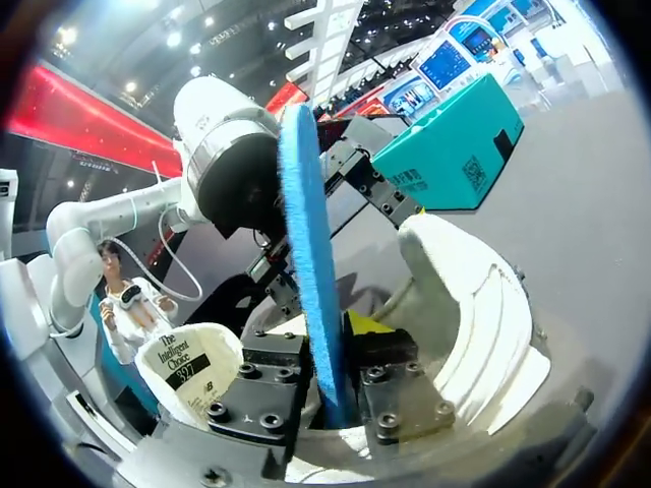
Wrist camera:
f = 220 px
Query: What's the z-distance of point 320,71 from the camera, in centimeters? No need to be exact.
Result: 588
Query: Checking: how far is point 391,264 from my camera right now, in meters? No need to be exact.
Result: 0.35
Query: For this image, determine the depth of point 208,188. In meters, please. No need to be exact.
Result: 0.11
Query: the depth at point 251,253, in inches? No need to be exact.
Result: 97
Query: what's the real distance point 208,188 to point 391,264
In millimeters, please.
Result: 304
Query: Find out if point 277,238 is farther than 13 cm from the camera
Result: yes
